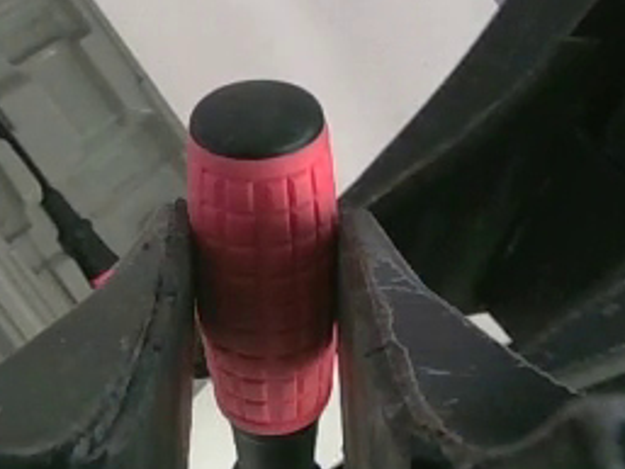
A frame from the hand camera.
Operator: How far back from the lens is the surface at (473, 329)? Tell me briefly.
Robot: Measured from the camera, the surface at (473, 329) is 9.8 centimeters away.
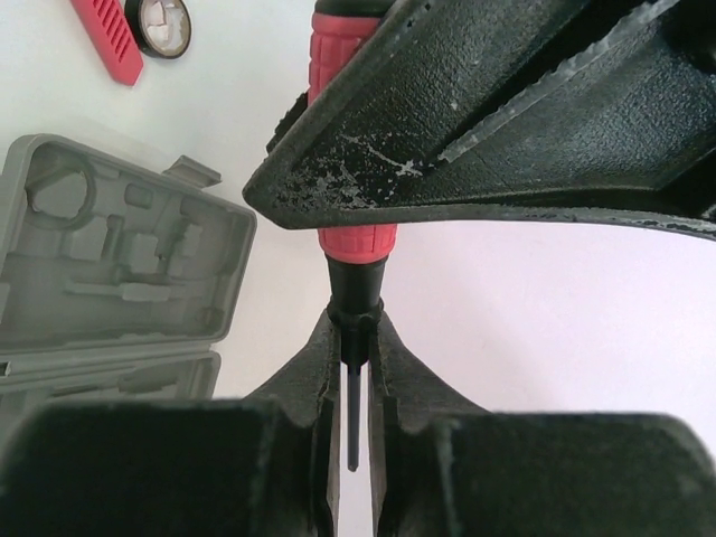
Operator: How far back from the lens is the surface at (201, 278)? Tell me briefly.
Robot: Measured from the camera, the surface at (201, 278) is 37.6 centimeters away.
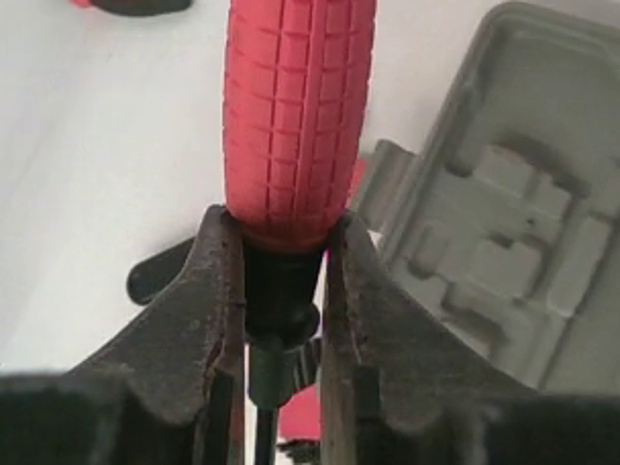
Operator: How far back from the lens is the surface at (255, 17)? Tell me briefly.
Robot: Measured from the camera, the surface at (255, 17) is 10.9 centimeters away.
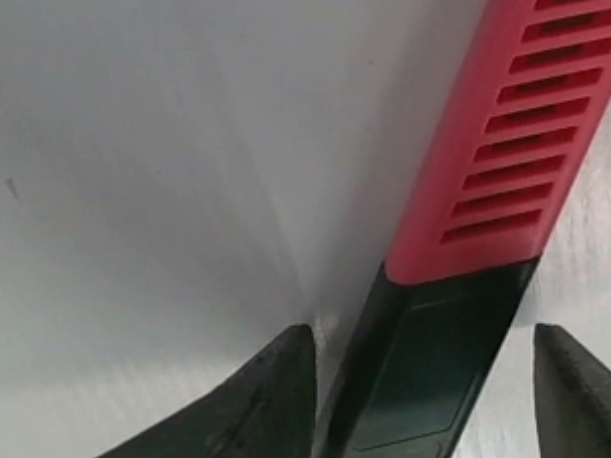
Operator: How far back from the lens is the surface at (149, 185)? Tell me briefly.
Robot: Measured from the camera, the surface at (149, 185) is 13.9 centimeters away.
